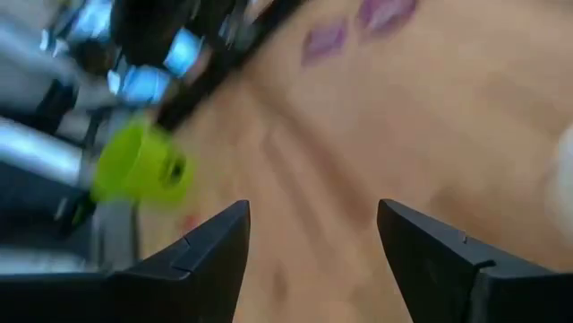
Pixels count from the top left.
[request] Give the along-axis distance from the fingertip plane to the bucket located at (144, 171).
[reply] I'd say 13.5 inches.
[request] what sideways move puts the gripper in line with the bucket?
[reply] Probably 10.0 inches left.
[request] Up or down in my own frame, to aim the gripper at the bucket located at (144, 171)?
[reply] Move the gripper down.
